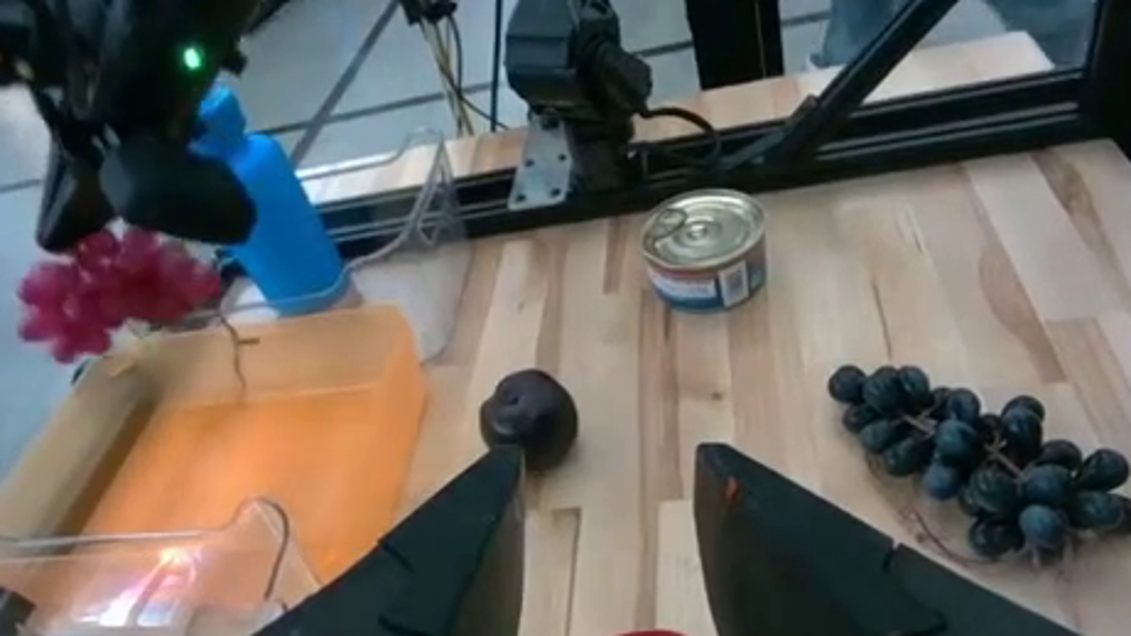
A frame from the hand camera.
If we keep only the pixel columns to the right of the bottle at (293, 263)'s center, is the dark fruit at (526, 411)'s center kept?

yes

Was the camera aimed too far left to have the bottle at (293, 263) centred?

no

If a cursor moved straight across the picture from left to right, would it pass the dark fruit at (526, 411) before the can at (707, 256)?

yes

